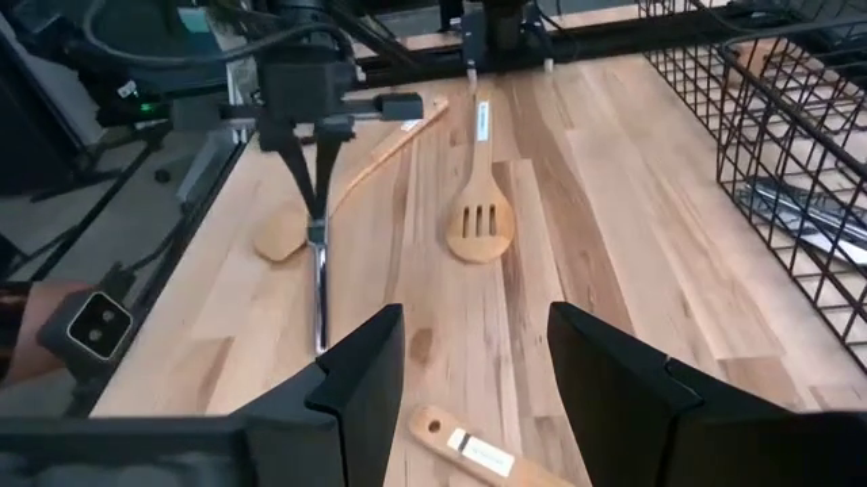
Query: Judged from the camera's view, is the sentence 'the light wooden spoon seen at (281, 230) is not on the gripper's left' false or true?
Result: false
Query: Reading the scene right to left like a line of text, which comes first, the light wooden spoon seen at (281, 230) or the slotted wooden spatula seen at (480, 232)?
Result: the slotted wooden spatula
